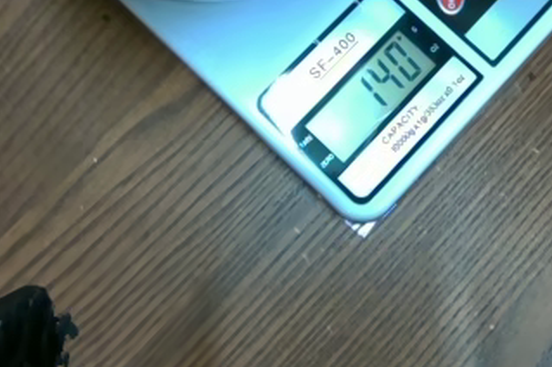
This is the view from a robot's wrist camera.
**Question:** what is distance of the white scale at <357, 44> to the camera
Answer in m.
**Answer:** Around 0.214 metres

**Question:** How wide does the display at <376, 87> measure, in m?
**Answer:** Around 0.021 metres

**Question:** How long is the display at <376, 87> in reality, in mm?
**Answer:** Around 51 millimetres

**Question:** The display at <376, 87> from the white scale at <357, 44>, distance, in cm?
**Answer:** Around 1.8 centimetres

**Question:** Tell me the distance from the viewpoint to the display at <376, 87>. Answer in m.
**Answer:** Around 0.212 metres

